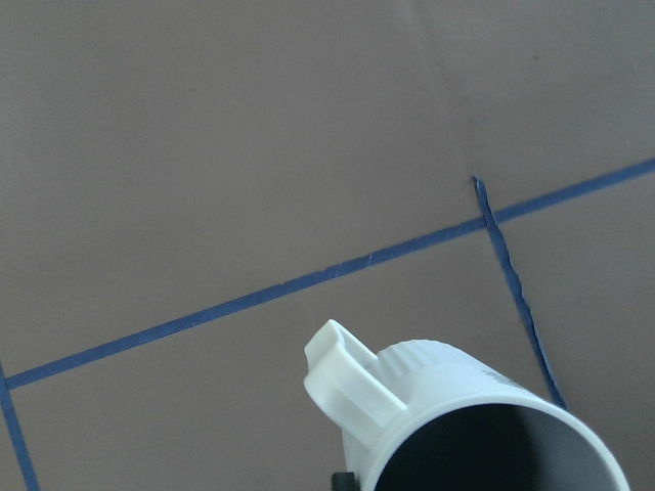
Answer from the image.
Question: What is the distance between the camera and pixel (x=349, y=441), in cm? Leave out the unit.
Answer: 16.5

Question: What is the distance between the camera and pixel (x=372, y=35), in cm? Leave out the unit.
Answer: 37.5

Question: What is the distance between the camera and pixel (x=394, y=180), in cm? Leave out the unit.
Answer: 36.9

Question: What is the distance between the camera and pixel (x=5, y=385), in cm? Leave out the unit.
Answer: 37.0

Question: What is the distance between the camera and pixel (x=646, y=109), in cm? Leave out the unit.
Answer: 36.5

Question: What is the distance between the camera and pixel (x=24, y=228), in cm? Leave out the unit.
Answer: 37.6

